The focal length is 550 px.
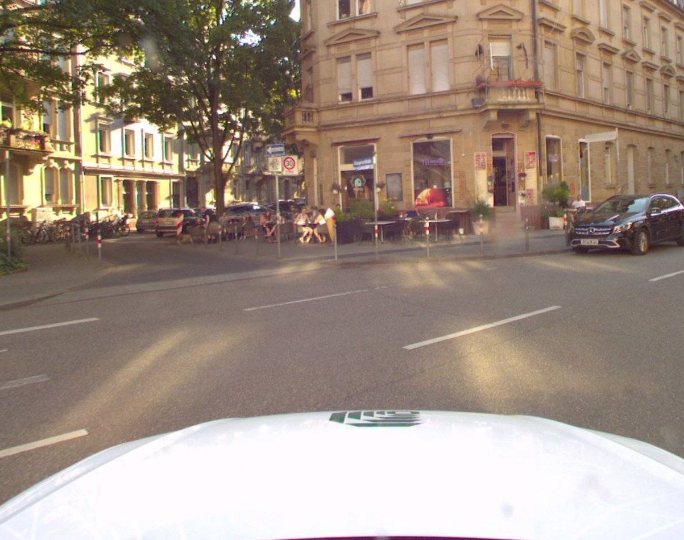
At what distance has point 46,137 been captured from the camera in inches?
1143

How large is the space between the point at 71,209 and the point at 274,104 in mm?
14307

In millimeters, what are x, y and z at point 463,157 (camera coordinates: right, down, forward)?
(4782, -4327, 21002)

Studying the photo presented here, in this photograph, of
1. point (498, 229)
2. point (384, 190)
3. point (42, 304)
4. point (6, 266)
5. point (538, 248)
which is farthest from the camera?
point (384, 190)

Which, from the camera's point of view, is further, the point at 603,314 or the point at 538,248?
the point at 538,248

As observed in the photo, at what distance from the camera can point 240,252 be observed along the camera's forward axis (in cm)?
1839

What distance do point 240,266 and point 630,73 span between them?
2402 cm

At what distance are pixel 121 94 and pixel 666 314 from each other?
24.4 meters

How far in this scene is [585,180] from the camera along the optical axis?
24.6 meters

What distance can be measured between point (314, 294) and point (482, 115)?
546 inches

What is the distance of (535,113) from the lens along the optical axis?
1985cm

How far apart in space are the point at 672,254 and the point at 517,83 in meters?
9.20

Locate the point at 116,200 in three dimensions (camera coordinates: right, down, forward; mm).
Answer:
(-14750, -4607, 36870)

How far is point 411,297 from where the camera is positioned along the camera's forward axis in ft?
28.8

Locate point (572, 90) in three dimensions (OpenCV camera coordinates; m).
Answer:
(10.10, -7.67, 22.81)

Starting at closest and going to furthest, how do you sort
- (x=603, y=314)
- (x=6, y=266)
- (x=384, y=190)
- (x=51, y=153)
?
(x=603, y=314)
(x=6, y=266)
(x=384, y=190)
(x=51, y=153)

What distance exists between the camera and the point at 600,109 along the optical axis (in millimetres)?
24683

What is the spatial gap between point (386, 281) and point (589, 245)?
6.04m

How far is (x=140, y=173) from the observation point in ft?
128

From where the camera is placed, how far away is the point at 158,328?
7.55m

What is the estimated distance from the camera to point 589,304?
7448 millimetres

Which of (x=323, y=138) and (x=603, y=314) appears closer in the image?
(x=603, y=314)

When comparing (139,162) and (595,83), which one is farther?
(139,162)
